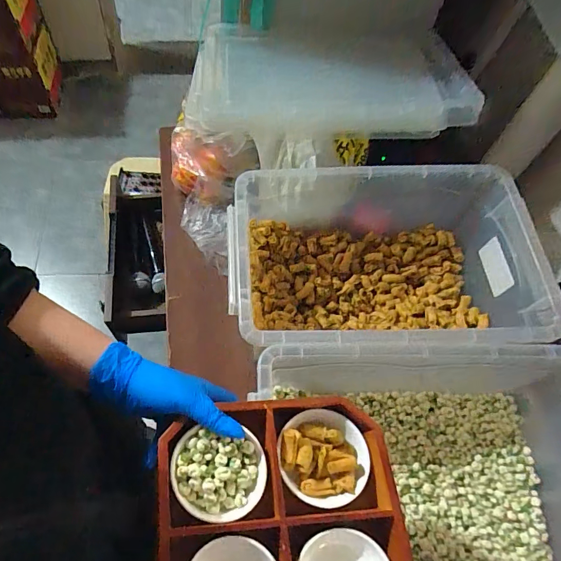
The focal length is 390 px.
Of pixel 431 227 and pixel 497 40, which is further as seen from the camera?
pixel 497 40

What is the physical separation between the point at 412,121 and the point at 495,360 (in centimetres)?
38.3

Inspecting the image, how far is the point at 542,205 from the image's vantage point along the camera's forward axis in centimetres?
83.1

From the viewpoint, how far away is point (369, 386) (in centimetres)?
57.8

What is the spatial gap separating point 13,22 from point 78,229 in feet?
3.381

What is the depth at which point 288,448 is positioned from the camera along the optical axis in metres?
0.354

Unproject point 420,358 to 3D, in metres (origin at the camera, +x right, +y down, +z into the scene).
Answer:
(0.160, 0.095, 0.492)

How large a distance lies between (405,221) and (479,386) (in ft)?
0.999

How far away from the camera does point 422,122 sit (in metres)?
0.672

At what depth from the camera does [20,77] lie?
1.906 meters

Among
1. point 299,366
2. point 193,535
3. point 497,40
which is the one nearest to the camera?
point 193,535

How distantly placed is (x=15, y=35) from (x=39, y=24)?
13.9cm

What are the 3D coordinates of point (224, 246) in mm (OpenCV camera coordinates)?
(-105, -57, 697)

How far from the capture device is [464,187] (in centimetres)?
66.1

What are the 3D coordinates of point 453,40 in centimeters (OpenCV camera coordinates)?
(35.0, -49.8, 94.9)

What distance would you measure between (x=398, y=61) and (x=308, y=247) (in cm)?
56.1

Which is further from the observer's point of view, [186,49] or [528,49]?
[186,49]

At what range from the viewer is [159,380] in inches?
13.83

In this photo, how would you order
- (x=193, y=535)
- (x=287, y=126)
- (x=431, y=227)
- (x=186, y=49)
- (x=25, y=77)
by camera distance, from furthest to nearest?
1. (x=186, y=49)
2. (x=25, y=77)
3. (x=431, y=227)
4. (x=287, y=126)
5. (x=193, y=535)

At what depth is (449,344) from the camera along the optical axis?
1.585 ft

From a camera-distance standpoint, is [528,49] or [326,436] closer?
[326,436]

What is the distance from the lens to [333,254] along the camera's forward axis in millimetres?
694

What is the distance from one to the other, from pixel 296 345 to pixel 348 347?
62mm
